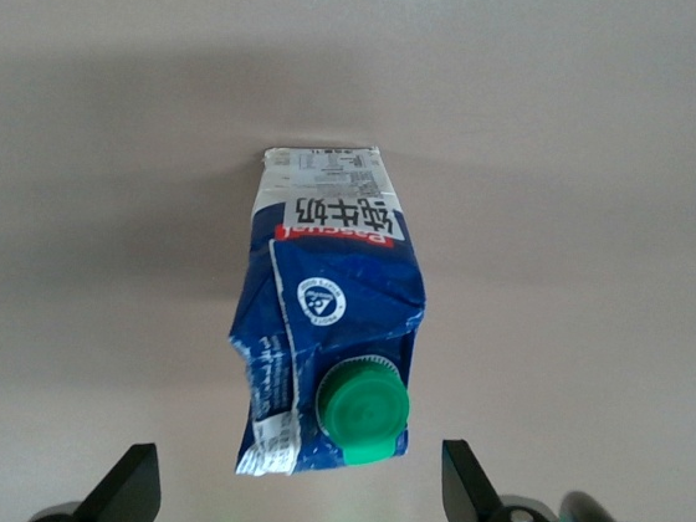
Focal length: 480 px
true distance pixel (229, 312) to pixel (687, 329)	37.8 cm.
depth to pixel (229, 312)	36.9 cm.
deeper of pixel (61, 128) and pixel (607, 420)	Pixel (607, 420).
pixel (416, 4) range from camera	28.3 cm.
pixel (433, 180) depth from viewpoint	33.2 cm.
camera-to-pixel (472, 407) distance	43.1 cm.
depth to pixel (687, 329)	40.6 cm.
